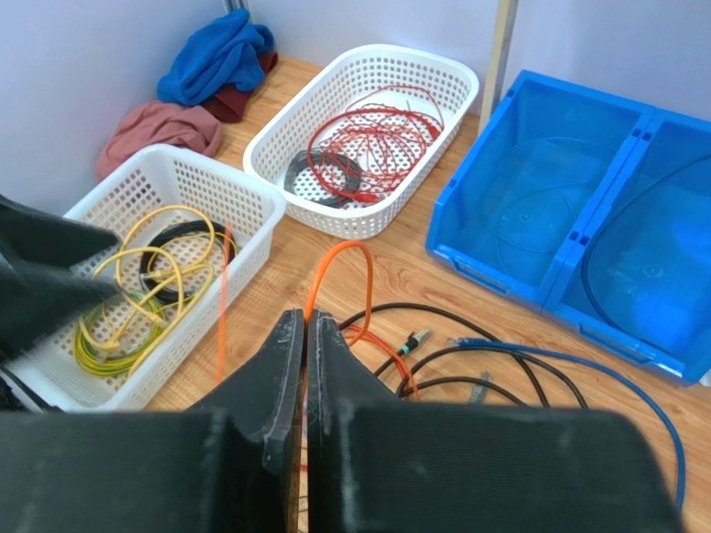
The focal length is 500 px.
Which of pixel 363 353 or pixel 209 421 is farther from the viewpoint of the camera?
pixel 363 353

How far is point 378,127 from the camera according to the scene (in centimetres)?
82.9

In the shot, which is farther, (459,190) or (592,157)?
(592,157)

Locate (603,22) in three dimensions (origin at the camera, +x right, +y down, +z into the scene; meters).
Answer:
(0.300, -0.297, 0.638)

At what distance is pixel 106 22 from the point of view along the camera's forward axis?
2.459ft

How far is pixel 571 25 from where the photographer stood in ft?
2.168

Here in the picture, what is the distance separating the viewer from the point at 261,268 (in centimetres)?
68.7

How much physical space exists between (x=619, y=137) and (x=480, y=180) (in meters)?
0.160

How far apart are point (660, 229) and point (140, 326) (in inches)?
25.80

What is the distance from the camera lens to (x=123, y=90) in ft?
2.708

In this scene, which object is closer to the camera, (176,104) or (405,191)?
(405,191)

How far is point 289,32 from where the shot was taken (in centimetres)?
93.7

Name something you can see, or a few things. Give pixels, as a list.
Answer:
- orange cable (325, 261)

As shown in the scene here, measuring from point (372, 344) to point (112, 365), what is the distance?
324 mm

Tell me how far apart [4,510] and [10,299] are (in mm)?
281

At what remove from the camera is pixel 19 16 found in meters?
0.641

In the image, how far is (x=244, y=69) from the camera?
0.876m

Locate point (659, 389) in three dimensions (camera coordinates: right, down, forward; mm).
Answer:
(318, 130, 559)
